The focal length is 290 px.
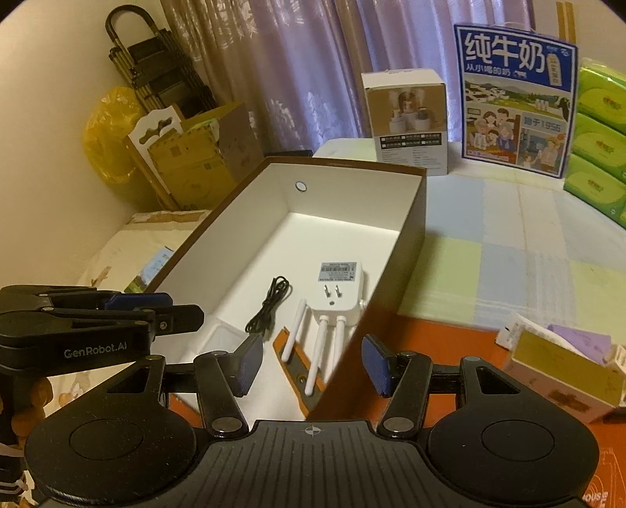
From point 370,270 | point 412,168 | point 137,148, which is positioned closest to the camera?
point 412,168

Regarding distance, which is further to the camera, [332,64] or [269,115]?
[269,115]

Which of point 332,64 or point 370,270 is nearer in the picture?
point 370,270

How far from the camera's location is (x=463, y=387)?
71 millimetres

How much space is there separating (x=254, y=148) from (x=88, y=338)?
1241 millimetres

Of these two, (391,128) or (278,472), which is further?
(391,128)

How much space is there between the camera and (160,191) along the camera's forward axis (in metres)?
1.220

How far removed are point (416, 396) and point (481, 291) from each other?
316 mm

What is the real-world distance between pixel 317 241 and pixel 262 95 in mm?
1437

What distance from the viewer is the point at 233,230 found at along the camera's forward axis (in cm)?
41.0

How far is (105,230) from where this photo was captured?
4.223ft

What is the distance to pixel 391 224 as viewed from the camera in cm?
41.7

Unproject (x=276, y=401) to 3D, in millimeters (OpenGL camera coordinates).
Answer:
(-40, -146, -302)

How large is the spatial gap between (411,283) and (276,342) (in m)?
0.185

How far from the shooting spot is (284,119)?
157.3 cm

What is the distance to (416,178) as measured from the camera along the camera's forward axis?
335mm

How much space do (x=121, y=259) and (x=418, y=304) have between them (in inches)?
51.37

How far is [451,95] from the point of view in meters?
1.047

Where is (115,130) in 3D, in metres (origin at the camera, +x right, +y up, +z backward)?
(-0.904, 0.640, -1.007)

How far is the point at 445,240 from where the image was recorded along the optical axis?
1.290 feet

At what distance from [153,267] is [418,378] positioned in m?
0.897

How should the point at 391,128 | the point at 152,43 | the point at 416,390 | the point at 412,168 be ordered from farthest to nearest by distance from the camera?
the point at 152,43, the point at 391,128, the point at 412,168, the point at 416,390

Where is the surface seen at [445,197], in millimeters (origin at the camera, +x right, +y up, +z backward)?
(225, 124, -452)
